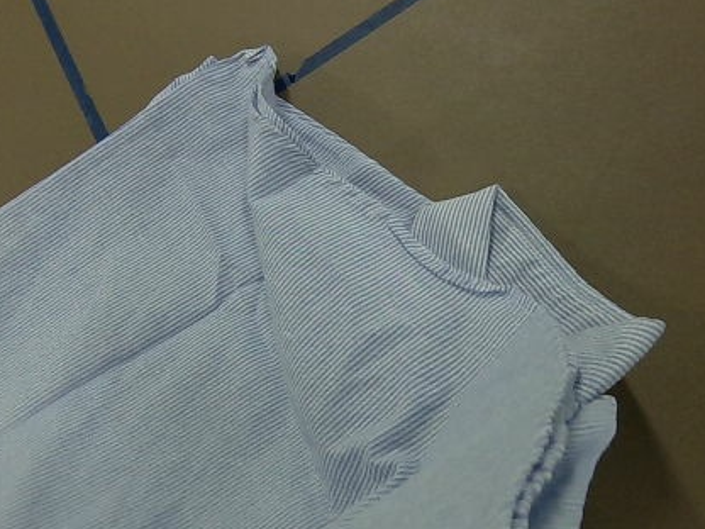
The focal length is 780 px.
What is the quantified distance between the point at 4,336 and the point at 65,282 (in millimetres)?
52

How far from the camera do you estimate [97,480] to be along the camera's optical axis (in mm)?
441

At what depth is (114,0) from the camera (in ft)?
1.813

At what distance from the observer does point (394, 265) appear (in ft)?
1.355

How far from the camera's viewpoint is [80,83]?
0.538 m

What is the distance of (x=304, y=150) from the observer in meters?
0.454

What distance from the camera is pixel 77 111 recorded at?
0.532m

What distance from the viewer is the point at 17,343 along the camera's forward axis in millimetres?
483

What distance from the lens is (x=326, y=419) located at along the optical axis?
0.398 m

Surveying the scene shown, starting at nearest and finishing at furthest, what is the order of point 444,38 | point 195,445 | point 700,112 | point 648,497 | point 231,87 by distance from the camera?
1. point 648,497
2. point 700,112
3. point 195,445
4. point 444,38
5. point 231,87

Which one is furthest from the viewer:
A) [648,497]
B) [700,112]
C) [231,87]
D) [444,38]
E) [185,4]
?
[185,4]

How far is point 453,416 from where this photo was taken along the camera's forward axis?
1.205 feet

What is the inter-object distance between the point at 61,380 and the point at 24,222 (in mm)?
111

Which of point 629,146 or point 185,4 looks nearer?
point 629,146

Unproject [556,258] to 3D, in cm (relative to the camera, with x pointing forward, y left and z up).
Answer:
(39.7, -10.4, 0.3)

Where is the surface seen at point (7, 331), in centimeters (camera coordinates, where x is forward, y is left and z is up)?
(48.8, 21.3, -4.2)

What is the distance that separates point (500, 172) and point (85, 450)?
282 millimetres

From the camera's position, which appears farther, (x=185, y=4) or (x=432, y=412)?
(x=185, y=4)

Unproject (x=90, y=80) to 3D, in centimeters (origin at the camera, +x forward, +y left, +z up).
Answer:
(53.7, 17.6, 12.3)

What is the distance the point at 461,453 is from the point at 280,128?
22.8cm

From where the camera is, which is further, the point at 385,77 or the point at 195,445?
the point at 385,77

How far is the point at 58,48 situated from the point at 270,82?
176mm
